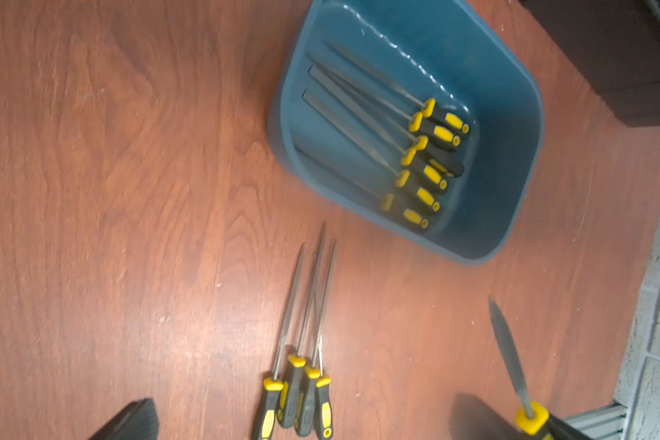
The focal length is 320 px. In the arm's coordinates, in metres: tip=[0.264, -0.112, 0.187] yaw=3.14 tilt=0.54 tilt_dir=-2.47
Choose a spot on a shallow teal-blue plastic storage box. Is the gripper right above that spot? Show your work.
Shallow teal-blue plastic storage box: at (384, 8)
Where the gripper would land: (212, 261)
Error right in the picture ≈ 0.139 m
Error up in the picture ≈ 0.188 m
Picture right, in the arm's axes = (cos(yaw), sin(yaw)) = (cos(3.14), sin(3.14)) = (-1.000, 0.002)
Picture up, in the arm's axes = (-sin(yaw), cos(yaw)) = (-0.002, -1.000)
Move = error right × picture right + error up × picture up = 0.139 × (-1.000, 0.002) + 0.188 × (-0.002, -1.000) = (-0.139, -0.188) m
New position = tip + move = (0.264, -0.112) + (-0.139, -0.188) = (0.125, -0.300) m
Distance to move = √((-0.139)² + (-0.188)²) = 0.234 m
Lined up (within 0.02 m)? 0.234 ≥ 0.02, so no
